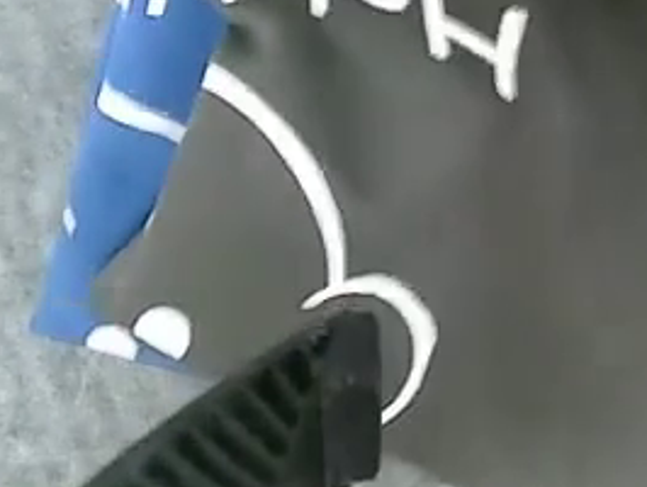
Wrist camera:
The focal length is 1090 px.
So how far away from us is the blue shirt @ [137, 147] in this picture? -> Roughly 20.3 cm.
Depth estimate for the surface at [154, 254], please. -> It's 20.3 cm away.
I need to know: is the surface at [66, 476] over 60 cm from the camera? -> No
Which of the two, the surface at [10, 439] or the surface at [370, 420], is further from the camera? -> The surface at [10, 439] is farther.
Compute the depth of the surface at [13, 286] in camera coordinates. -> The depth is 23.3 cm.
